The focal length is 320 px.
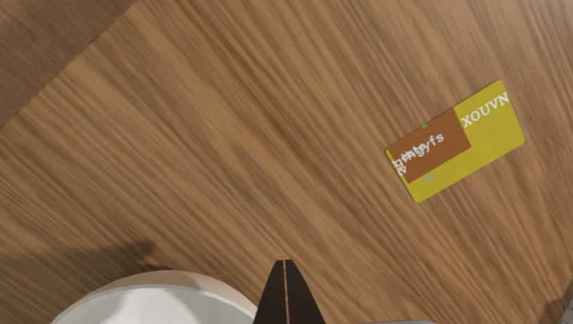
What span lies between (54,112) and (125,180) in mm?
60

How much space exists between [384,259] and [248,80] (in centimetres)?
17.9

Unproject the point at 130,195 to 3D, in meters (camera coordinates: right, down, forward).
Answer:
(-0.111, 0.024, 0.225)

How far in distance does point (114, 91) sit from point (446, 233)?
26.3cm

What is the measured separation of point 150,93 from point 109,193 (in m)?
0.081

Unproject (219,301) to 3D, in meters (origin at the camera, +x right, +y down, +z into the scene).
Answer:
(-0.056, 0.116, 0.262)

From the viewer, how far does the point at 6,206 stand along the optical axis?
22.2 centimetres

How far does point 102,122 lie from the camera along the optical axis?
0.203m

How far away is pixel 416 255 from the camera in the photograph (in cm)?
26.2

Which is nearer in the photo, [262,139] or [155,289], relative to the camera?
[262,139]

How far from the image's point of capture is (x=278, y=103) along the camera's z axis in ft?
0.677

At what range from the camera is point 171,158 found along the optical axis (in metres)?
0.216

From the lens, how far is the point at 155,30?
0.185m

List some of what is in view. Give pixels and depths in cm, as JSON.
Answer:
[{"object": "card", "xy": [457, 142], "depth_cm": 22.4}]

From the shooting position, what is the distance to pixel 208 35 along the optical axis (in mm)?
188

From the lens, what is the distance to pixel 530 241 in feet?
0.866
